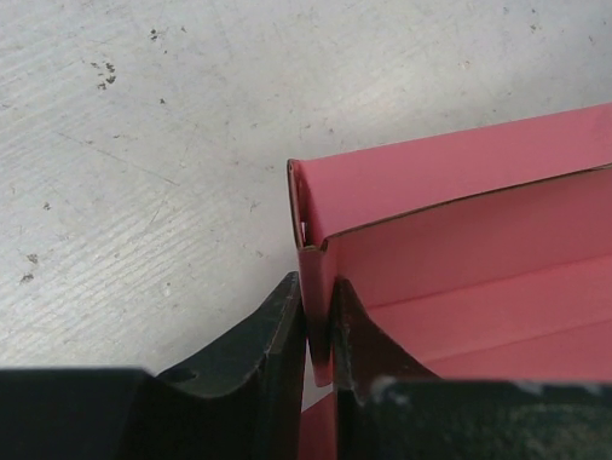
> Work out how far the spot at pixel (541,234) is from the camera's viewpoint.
Roughly 0.151 m.
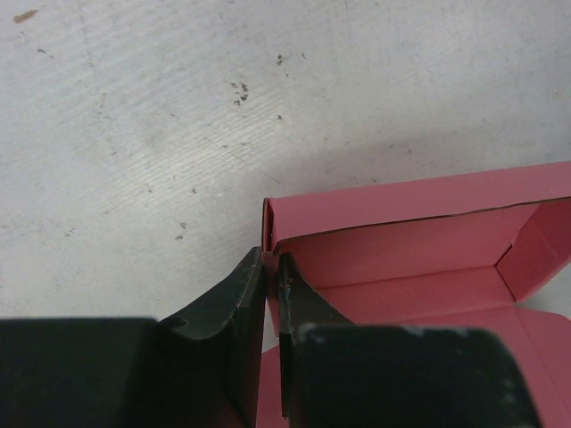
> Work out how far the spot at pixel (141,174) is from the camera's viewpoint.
Roughly 0.183 m.
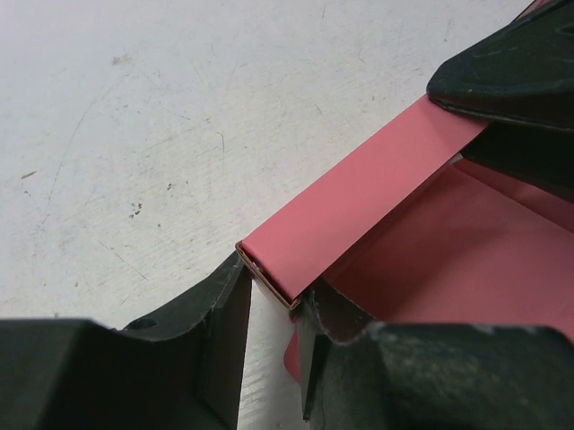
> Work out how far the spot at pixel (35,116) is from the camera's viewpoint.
Roughly 0.302 m.
